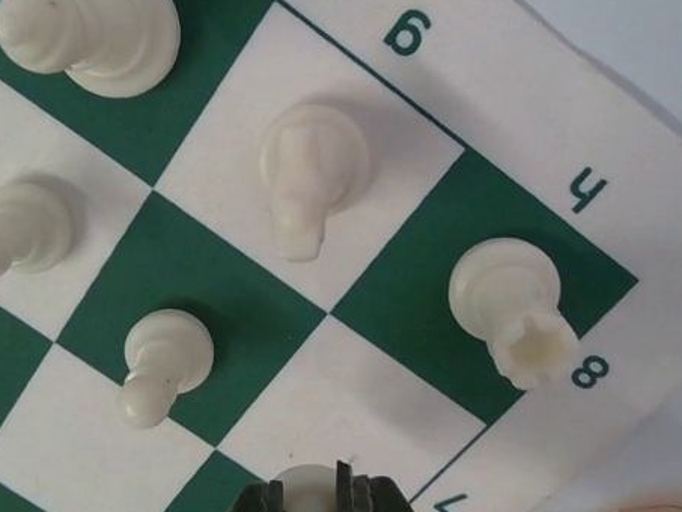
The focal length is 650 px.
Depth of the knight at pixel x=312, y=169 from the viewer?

Around 82 mm

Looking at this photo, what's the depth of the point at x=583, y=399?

Around 118 mm

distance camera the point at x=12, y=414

Around 124 mm

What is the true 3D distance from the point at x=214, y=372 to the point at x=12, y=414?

Around 43 mm

